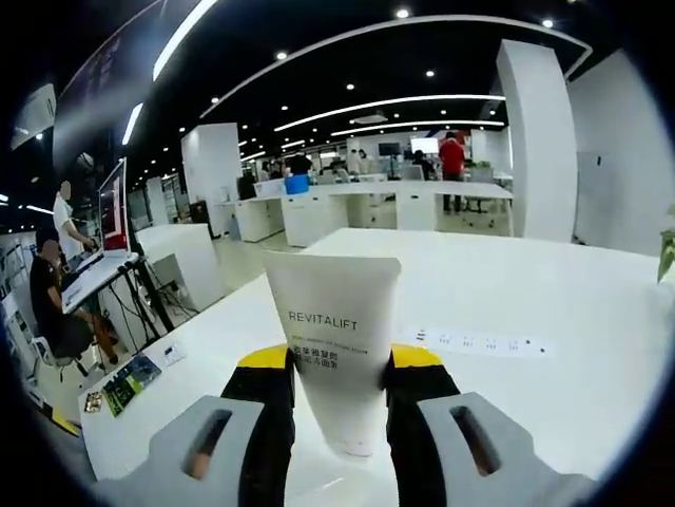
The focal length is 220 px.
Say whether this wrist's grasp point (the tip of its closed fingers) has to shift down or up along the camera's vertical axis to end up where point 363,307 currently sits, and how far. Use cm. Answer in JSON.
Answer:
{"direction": "up", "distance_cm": 3.3}

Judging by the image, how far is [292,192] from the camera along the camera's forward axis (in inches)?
114.36

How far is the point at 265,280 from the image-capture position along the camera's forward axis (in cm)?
61.7

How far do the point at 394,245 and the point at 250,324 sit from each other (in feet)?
1.78

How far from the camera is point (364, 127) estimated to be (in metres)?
5.10

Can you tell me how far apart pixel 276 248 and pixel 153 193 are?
4238 mm

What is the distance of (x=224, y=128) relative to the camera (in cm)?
374.9

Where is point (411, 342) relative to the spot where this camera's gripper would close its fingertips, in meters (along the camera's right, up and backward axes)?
(0.109, -0.100, -0.208)

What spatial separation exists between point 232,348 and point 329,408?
338 millimetres

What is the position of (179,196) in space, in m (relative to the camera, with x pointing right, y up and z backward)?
(-3.945, 1.298, -4.386)

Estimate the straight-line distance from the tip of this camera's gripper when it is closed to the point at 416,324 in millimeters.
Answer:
291

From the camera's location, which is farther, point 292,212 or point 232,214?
point 232,214

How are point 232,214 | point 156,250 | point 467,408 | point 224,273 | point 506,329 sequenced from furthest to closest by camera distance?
point 232,214
point 224,273
point 156,250
point 506,329
point 467,408

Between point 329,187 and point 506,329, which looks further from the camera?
point 329,187

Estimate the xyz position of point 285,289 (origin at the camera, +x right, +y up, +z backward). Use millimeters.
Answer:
(-23, -17, -93)

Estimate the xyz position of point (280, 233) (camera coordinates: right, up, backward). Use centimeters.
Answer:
(-102.3, 26.8, -375.7)

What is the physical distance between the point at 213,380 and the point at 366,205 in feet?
10.68

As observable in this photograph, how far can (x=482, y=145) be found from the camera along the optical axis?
434.0 cm

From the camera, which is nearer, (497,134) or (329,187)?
(329,187)

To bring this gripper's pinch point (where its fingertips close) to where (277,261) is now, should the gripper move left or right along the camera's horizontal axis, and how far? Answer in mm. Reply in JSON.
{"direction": "left", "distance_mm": 38}

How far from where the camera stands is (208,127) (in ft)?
11.43

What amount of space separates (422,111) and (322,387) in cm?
627.5

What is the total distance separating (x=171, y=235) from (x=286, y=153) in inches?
176.36

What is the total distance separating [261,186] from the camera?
3.18m

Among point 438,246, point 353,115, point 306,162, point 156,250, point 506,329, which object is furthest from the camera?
point 353,115

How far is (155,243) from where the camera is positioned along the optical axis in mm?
1370

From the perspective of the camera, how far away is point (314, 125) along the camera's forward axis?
5115 millimetres
